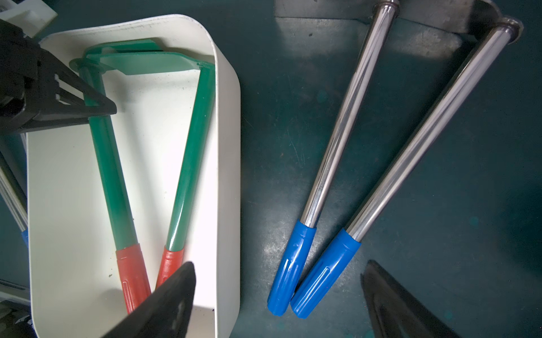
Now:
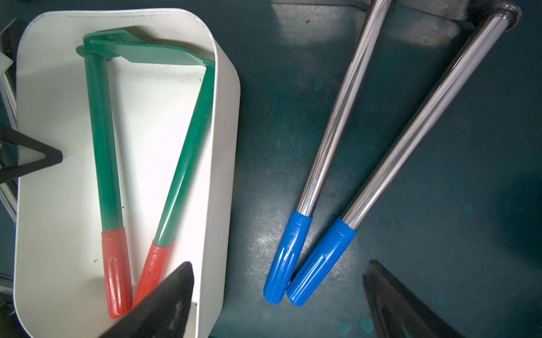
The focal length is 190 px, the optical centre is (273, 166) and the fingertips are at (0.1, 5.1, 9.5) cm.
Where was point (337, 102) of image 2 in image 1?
[341, 113]
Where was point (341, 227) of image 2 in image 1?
[345, 238]
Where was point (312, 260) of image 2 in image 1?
[317, 272]
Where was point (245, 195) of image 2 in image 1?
[249, 205]
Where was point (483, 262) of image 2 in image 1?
[490, 275]
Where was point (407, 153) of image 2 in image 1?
[411, 165]
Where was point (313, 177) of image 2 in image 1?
[317, 188]
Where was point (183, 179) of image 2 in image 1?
[188, 184]
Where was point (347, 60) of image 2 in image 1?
[351, 72]
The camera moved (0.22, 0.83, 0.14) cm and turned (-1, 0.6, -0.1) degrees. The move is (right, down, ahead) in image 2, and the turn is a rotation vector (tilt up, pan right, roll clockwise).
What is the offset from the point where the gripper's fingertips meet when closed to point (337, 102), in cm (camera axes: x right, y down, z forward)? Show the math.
In image 1: (341, 113)
Lens distortion: small
Corrected for the turn = (341, 113) rotated by (1, -0.6, 0.1) degrees = (339, 110)
Parallax in y = 110 - 102 = 8 px, too small to triangulate
Depth ≈ 21.1 cm
Right of the camera ≈ 7.1 cm
Down from the camera ≈ -6.6 cm
Offset = (right, down, depth) - fingertips = (7.1, -6.6, 21.1) - (0.1, 5.1, 9.5) = (7.0, -11.7, 11.6) cm
Is that point where the fingertips would close? no
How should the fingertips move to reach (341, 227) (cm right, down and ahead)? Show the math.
In image 1: (345, 238)
Lens distortion: small
Corrected for the turn = (345, 238) rotated by (1, -0.6, 0.1) degrees = (342, 234)
Parallax in y = 234 - 227 = 7 px, too small to triangulate
Depth ≈ 21.7 cm
Right of the camera ≈ 7.7 cm
Down from the camera ≈ 6.5 cm
Offset = (right, down, depth) - fingertips = (7.7, 6.5, 21.7) - (0.1, 5.1, 9.5) = (7.6, 1.4, 12.2) cm
Is that point where the fingertips would close? no
